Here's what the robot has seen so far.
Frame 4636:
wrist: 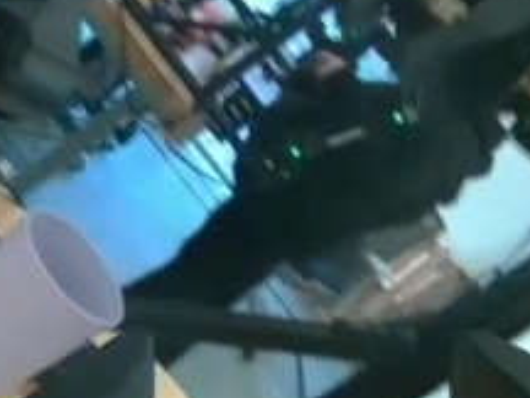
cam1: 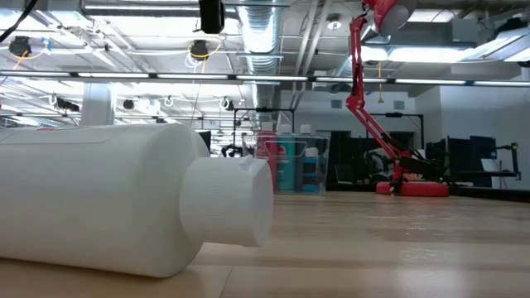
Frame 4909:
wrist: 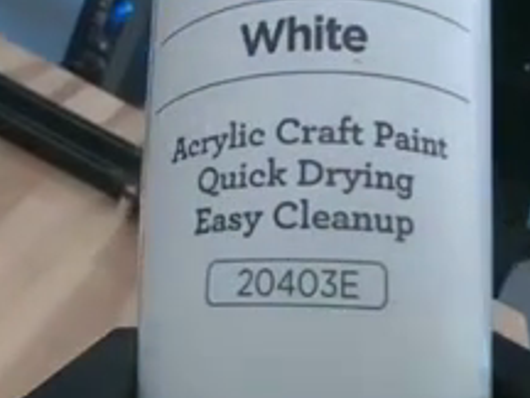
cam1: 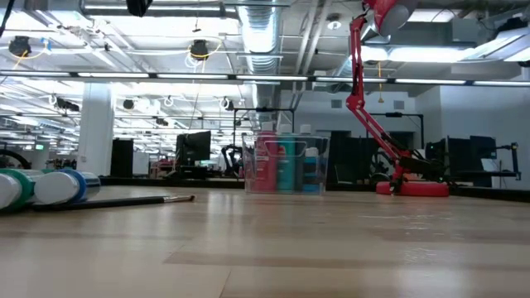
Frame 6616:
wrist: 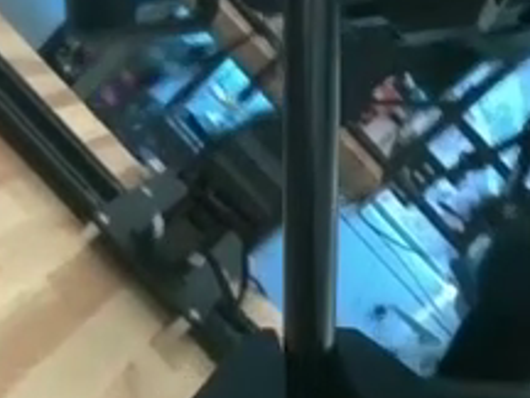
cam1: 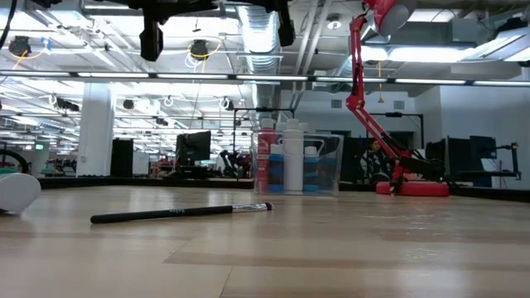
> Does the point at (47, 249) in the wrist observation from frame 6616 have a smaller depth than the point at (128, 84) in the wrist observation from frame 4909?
yes
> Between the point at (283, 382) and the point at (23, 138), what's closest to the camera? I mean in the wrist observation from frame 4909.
the point at (283, 382)
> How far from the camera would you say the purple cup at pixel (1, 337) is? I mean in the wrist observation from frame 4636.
0.414 metres
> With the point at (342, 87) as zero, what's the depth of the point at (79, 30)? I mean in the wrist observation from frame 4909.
2.548 metres
